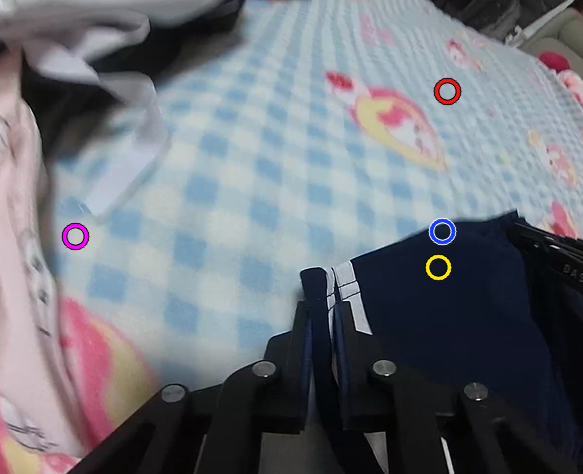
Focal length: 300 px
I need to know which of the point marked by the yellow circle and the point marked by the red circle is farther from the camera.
The point marked by the red circle.

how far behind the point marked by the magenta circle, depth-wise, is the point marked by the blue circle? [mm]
73 mm.

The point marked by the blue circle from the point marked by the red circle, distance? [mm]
302 mm.

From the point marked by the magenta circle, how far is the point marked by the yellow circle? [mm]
183 mm.

